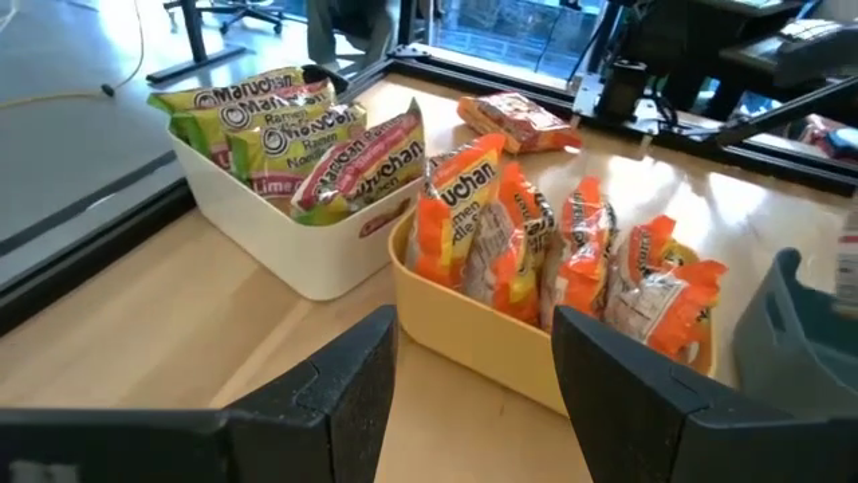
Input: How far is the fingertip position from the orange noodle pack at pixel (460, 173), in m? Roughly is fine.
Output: 0.21m.
